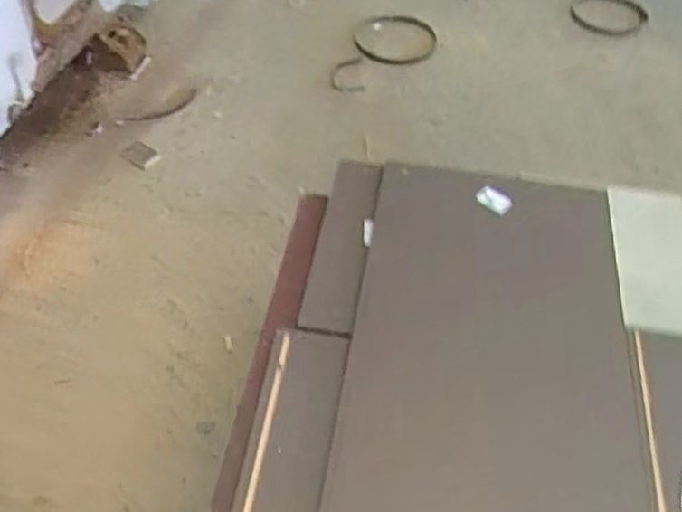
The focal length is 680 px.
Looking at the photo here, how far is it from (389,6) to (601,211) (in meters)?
1.403

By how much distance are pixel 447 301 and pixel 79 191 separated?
95.8 centimetres

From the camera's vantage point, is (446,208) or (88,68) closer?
(446,208)

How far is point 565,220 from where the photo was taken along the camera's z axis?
1.332 meters

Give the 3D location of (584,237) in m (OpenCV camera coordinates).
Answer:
(0.474, -0.036, 1.321)

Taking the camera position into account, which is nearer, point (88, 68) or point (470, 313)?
point (470, 313)

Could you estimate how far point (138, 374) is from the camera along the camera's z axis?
1.391 meters

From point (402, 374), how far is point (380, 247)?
12.19 inches

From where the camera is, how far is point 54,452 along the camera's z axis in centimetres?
129.4

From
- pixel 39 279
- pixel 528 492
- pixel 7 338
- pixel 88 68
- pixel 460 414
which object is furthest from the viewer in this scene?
pixel 88 68

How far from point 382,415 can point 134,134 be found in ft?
3.891

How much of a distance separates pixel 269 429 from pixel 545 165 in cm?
124.8

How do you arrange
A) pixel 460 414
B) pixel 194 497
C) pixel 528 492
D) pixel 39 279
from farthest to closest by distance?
pixel 39 279 → pixel 194 497 → pixel 460 414 → pixel 528 492

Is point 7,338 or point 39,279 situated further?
point 39,279

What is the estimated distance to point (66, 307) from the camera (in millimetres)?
1513

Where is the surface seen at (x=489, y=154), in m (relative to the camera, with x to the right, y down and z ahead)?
(0.429, -0.293, 1.960)

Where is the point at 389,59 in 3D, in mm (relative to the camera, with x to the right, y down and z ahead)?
(150, -610, 2107)

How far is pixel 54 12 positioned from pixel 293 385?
126.8 cm

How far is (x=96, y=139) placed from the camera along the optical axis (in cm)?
182.9

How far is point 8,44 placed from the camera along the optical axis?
136.4cm

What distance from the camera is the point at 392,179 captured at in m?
1.344

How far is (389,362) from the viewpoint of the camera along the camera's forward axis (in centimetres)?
111.8

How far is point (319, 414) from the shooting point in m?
1.045
